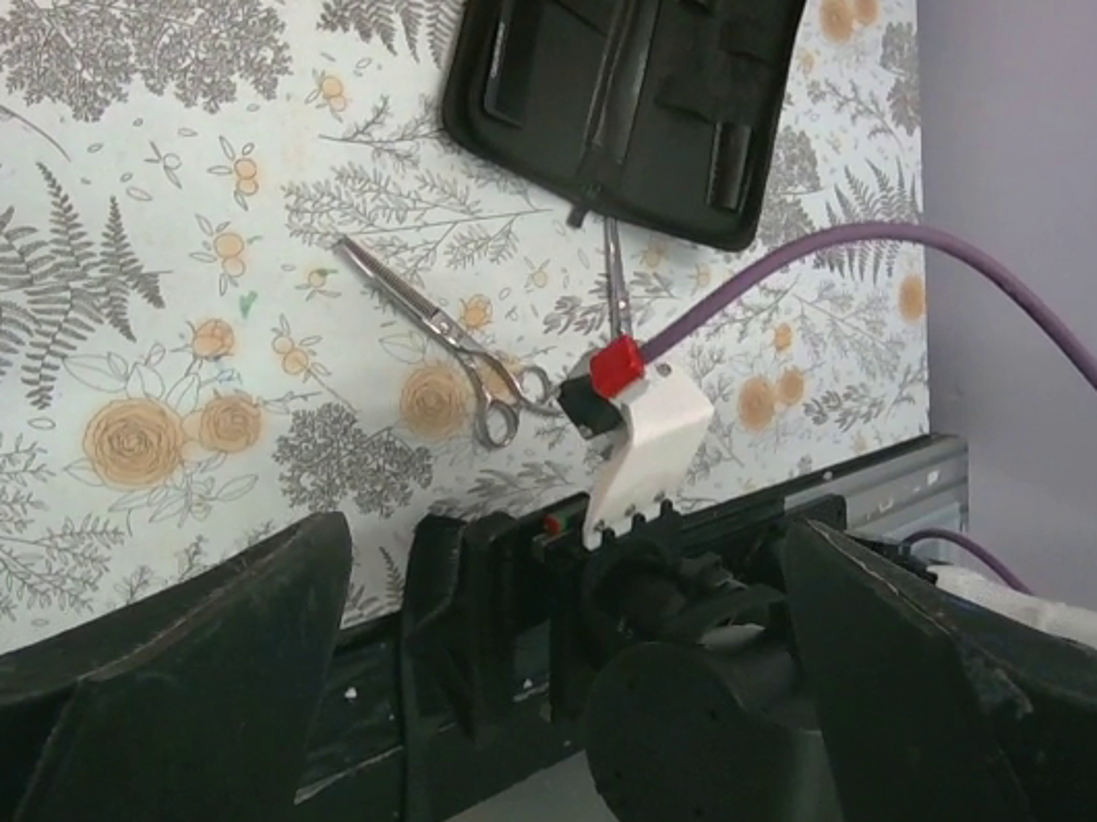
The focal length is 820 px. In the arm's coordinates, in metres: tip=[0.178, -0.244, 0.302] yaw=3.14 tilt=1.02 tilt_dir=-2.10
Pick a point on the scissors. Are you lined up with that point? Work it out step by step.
Scissors: pixel (495, 415)
Going straight down, the gripper lands at: (180, 449)
Error right in the image ≈ 0.166 m
Error up in the image ≈ 0.014 m
Image right, in the arm's axes = (cos(yaw), sin(yaw)) = (cos(3.14), sin(3.14)) = (-1.000, 0.002)
Image up, in the arm's axes = (-sin(yaw), cos(yaw)) = (-0.002, -1.000)
Move = error right * image right + error up * image up = 0.166 * (-1.000, 0.002) + 0.014 * (-0.002, -1.000) = (-0.166, -0.014) m
New position = tip + move = (0.178, -0.244) + (-0.166, -0.014) = (0.012, -0.258) m
Length of the move = sqrt((-0.166)^2 + (-0.014)^2) = 0.167 m
Lined up (within 0.02 m)? 0.167 >= 0.02, so no
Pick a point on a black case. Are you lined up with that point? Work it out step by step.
Black case: pixel (619, 73)
Going straight down, the gripper lands at: (180, 449)
Error right in the image ≈ 0.241 m
Error up in the image ≈ 0.218 m
Image right, in the arm's axes = (cos(yaw), sin(yaw)) = (cos(3.14), sin(3.14)) = (-1.000, 0.002)
Image up, in the arm's axes = (-sin(yaw), cos(yaw)) = (-0.002, -1.000)
Move = error right * image right + error up * image up = 0.241 * (-1.000, 0.002) + 0.218 * (-0.002, -1.000) = (-0.241, -0.218) m
New position = tip + move = (0.178, -0.244) + (-0.241, -0.218) = (-0.063, -0.462) m
Length of the move = sqrt((-0.241)^2 + (-0.218)^2) = 0.325 m
Lined up (within 0.02 m)? 0.325 >= 0.02, so no
